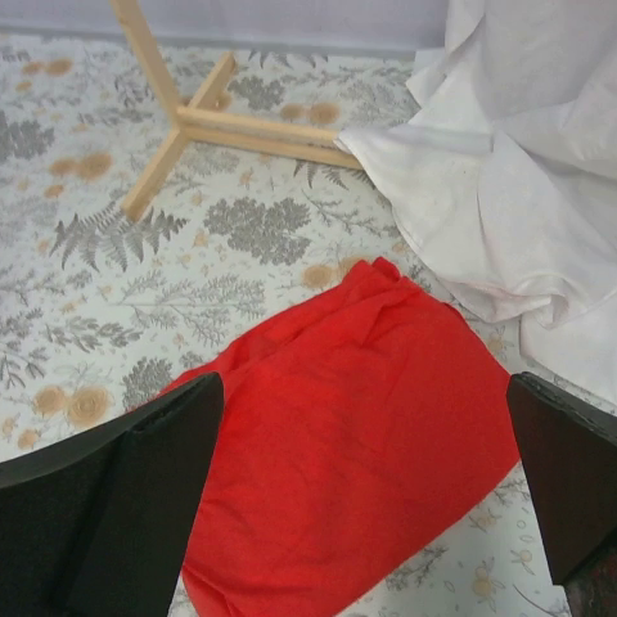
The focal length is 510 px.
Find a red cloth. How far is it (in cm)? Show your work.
Position in the image: (366, 436)
Edge pixels: (248, 333), (399, 563)
Size in pixels = sqrt((399 - 248)**2 + (563 - 333)**2) = 275 px
True size ~ 24.1 cm
Distance = focal length * true size / size in pixels = 510 * 24.1 / 275 = 44.7 cm
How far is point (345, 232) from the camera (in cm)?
54.3
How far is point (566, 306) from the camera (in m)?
0.473
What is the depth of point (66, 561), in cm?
7.3
